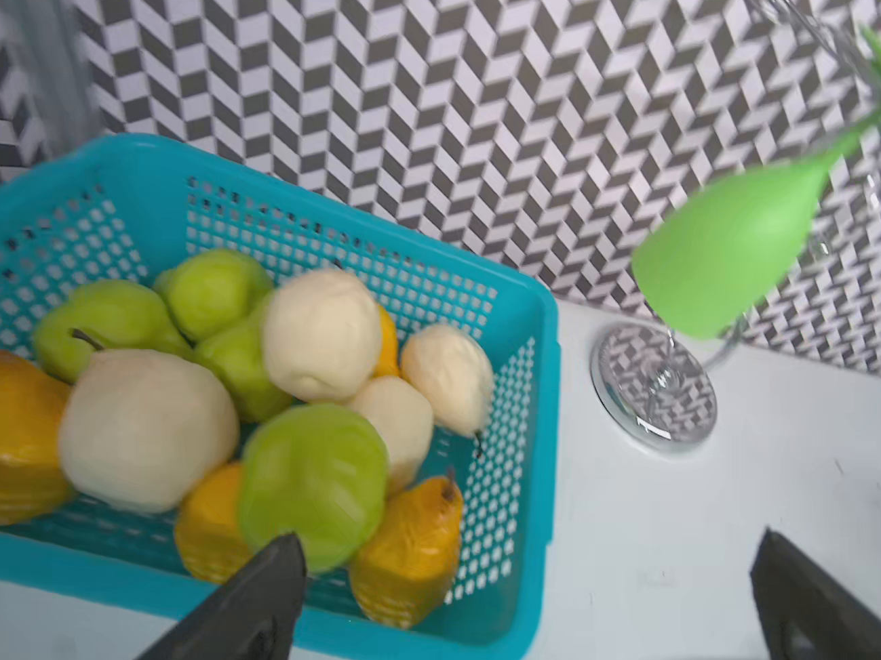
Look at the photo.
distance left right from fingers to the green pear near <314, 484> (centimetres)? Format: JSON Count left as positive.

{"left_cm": 8.2}

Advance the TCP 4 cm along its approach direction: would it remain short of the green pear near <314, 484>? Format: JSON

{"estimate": true}

